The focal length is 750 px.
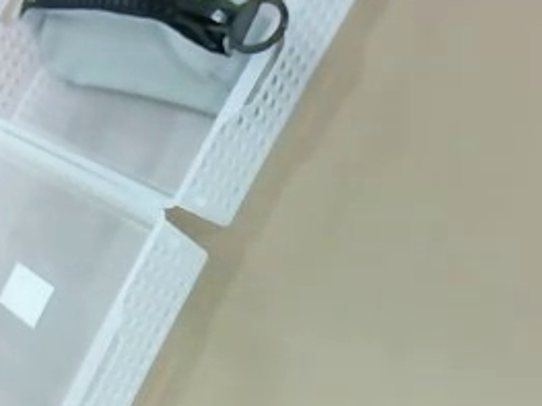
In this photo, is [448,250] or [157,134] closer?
[448,250]

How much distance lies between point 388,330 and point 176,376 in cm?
14.7

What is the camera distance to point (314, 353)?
44.4cm

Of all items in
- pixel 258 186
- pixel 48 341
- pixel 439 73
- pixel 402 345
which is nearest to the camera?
pixel 402 345

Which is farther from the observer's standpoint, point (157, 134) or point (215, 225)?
point (157, 134)

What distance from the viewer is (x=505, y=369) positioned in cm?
39.1

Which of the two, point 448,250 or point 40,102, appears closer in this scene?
point 448,250

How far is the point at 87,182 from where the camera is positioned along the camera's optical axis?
1.646 ft

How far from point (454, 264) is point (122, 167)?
264mm

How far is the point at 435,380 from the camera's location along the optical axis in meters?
0.406

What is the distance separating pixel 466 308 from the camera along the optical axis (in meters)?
0.413

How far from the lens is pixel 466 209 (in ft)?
1.421

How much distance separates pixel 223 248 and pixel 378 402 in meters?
0.150

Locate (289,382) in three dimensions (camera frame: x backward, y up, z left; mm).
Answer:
(-444, -108, -11)

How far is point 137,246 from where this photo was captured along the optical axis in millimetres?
527

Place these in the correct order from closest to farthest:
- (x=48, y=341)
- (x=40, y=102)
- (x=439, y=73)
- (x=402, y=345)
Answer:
(x=402, y=345)
(x=439, y=73)
(x=48, y=341)
(x=40, y=102)

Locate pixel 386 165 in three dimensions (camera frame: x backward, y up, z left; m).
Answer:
(-0.466, 0.024, -0.072)

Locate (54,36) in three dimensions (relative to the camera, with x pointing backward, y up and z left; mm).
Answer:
(-584, 139, 173)

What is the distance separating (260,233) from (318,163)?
5.9 centimetres

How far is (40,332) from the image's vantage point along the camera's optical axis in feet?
1.783

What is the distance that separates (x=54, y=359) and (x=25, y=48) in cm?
27.6

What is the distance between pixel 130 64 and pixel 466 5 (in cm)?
25.0

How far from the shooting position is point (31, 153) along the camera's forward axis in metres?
0.552
